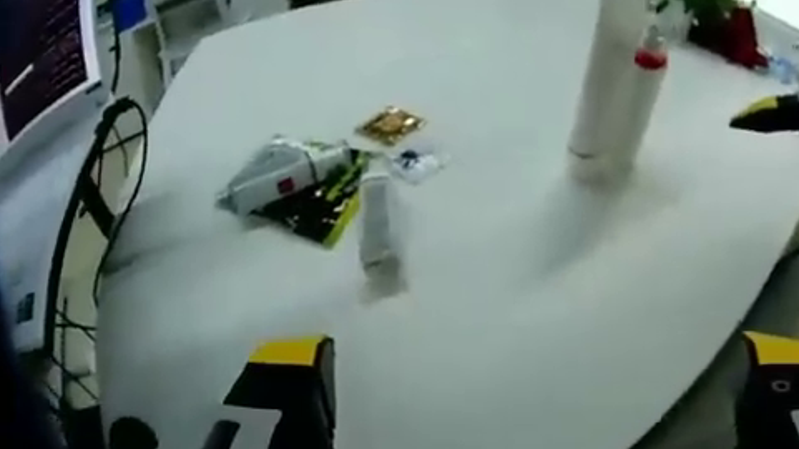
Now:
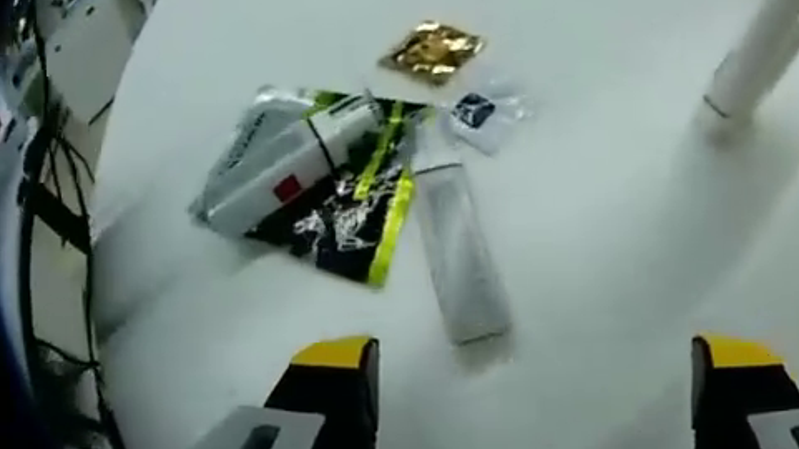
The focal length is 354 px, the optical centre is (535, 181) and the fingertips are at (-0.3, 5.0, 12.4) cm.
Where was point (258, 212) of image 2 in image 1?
[264, 197]
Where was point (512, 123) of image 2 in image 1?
[434, 168]
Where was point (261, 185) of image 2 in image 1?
[269, 179]
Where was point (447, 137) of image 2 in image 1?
[388, 169]
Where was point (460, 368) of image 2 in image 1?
[366, 296]
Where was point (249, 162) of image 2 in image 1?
[263, 168]
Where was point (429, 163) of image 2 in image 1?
[371, 176]
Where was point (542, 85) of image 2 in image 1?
[461, 148]
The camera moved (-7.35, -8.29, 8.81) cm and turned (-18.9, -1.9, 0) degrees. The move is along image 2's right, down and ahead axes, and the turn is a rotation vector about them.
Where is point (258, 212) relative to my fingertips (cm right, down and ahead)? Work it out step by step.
In image 1: (264, 197)
Lens distortion: large, but it has little effect on this depth
With the camera's turn undone = (264, 197) rotated by (18.9, 1.9, 0) degrees = (272, 78)
Disparity in y = 78 - 212 = -134 px
Pixels from centre = 78 - 181 = -103 px
Depth = (focal length * move down - pixels from centre * move ahead) / disparity = (354 * (-8.29) - (-103) * 8.81) / (-134) = (-2934.66 - (-907.43)) / (-134) = -2027.23 / (-134) = 15.1 cm
Right of the camera ~ -15.4 cm
Down from the camera ~ 1.7 cm
Offset = (right, down, depth) - fingertips = (-15.4, 1.7, 15.1) - (-0.3, 5.0, 12.4) = (-15.1, -3.3, 2.7) cm
Between the fingers? no
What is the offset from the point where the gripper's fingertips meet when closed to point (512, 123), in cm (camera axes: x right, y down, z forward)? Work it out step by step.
In image 1: (434, 168)
Lens distortion: small
With the camera's turn undone = (434, 168) rotated by (18.9, 1.9, 0) degrees = (440, 46)
Disparity in y = 46 - 123 = -77 px
Pixels from centre = 46 - 181 = -135 px
Depth = (focal length * move down - pixels from centre * move ahead) / disparity = (354 * (-8.29) - (-135) * 8.81) / (-77) = (-2934.66 - (-1189.35)) / (-77) = -1745.31 / (-77) = 22.7 cm
Right of the camera = (x - centre x) * depth / focal length = (512 - 535) * 22.7 / 354 = -1.5 cm
Down from the camera = (y - centre y) * depth / focal length = (123 - 181) * 22.7 / 354 = -3.7 cm
Offset = (right, down, depth) - fingertips = (-1.5, -3.7, 22.7) - (-0.3, 5.0, 12.4) = (-1.2, -8.7, 10.3) cm
Between the fingers? no
